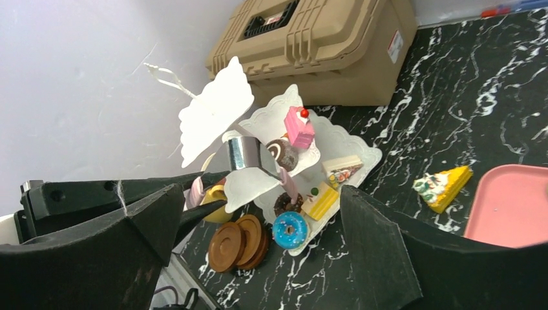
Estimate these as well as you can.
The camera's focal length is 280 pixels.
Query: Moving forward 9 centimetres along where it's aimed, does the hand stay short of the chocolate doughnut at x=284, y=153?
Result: yes
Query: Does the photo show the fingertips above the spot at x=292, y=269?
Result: Yes.
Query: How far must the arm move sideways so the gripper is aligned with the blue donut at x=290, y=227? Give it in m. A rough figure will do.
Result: 0.04 metres to the right, more or less.
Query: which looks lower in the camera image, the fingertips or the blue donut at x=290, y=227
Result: The blue donut at x=290, y=227 is lower in the camera image.
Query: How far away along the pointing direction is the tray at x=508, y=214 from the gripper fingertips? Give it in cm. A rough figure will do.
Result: 8 centimetres more.
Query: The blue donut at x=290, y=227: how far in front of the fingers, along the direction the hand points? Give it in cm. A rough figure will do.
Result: Looks like 15 centimetres.
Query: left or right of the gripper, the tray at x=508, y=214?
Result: Going by the photo, right.
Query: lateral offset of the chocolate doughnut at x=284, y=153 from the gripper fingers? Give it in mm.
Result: I'd say 26 millimetres to the right.
